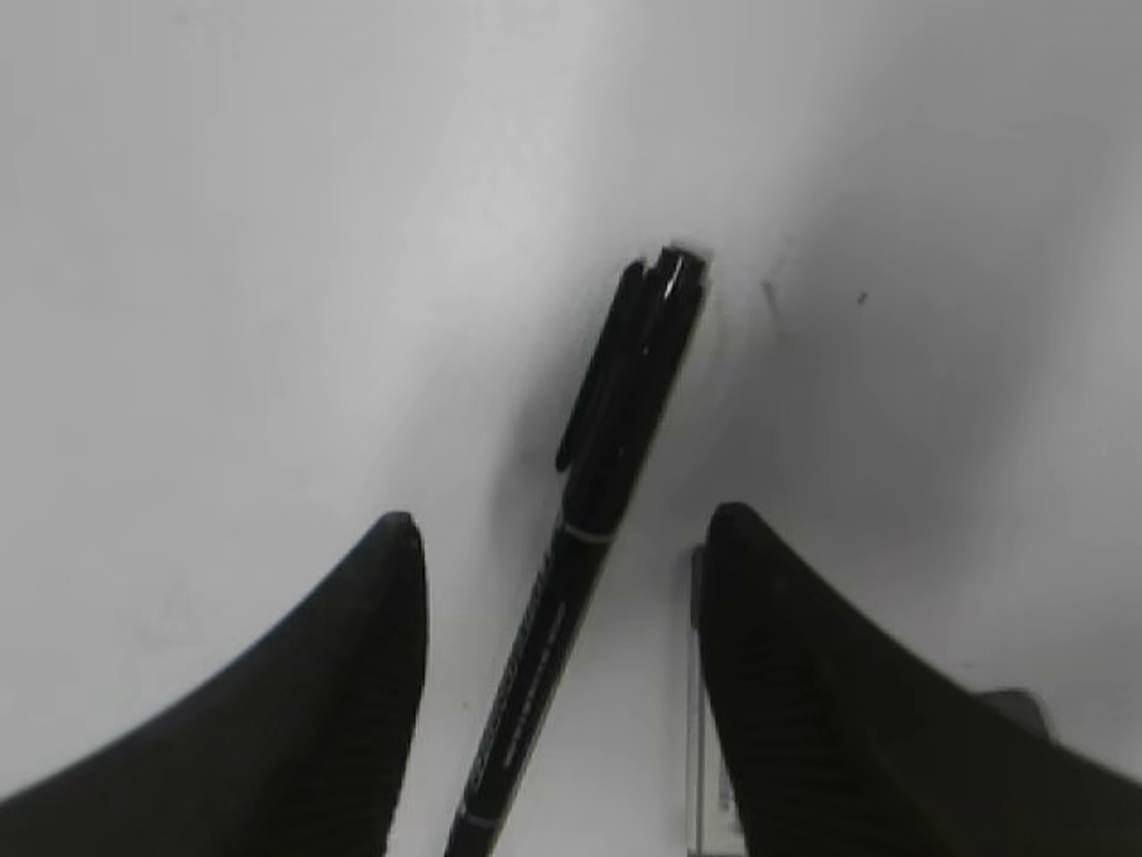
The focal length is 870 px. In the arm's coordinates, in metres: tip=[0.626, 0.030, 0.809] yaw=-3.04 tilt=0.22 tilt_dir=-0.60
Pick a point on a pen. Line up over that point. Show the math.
Pen: pixel (589, 536)
Where the gripper would land: (581, 527)
Error right in the image ≈ 0.001 m
Error up in the image ≈ -0.001 m
Image right, in the arm's axes = (cos(yaw), sin(yaw)) = (cos(-3.04), sin(-3.04)) = (-0.995, -0.101)
Image up, in the arm's axes = (-sin(yaw), cos(yaw)) = (0.101, -0.995)
Move = error right * image right + error up * image up = 0.001 * (-0.995, -0.101) + (-0.001) * (0.101, -0.995) = (-0.001, 0.001) m
Target = tip + move = (0.626, 0.030) + (-0.001, 0.001) = (0.625, 0.031) m
Distance to move = sqrt((-0.001)^2 + 0.001^2) = 0.001 m
Already lined up (within 0.02 m)? 0.001 < 0.02, so yes
